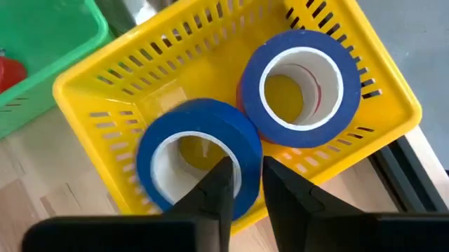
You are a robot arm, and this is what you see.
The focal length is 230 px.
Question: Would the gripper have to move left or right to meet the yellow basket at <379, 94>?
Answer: right

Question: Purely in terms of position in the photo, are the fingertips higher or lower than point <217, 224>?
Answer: Higher.

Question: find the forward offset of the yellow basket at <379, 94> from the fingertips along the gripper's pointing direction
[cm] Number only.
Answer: 1.8

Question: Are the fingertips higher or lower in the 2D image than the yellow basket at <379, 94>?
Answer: Lower.

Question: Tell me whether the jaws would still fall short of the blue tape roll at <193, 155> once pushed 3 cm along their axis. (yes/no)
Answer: Yes.

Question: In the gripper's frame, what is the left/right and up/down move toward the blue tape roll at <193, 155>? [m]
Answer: left: 0.036; down: 0.020

